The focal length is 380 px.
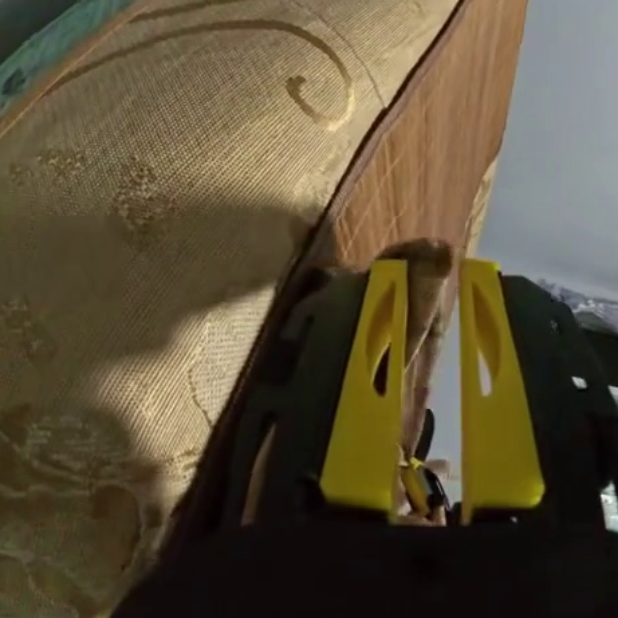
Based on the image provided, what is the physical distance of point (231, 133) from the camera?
0.566 ft

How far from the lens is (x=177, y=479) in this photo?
17.0 cm

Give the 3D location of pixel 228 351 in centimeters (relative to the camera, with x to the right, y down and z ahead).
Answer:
(-3.9, 2.0, 18.5)

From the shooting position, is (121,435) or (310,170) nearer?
(121,435)

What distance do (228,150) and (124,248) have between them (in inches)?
2.57

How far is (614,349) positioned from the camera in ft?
7.85

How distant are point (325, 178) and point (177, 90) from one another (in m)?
0.10

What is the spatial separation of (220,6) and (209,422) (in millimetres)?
229

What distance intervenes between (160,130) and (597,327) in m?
3.33

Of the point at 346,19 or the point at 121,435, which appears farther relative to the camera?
the point at 346,19

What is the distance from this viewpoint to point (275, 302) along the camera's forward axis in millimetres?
205

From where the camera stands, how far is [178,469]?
17.0 cm

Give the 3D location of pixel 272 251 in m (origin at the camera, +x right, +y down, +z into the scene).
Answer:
(-0.019, -0.029, 0.194)

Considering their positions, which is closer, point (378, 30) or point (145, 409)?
point (145, 409)

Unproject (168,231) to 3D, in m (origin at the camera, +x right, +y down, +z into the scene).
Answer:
(-0.061, -0.031, 0.159)

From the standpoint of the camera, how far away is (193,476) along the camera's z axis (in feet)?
0.58

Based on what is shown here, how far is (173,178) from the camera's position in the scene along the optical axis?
160 millimetres

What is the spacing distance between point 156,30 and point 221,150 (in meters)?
0.09

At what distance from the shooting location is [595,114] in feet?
4.40

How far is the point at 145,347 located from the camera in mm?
154

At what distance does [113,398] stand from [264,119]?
0.14 metres
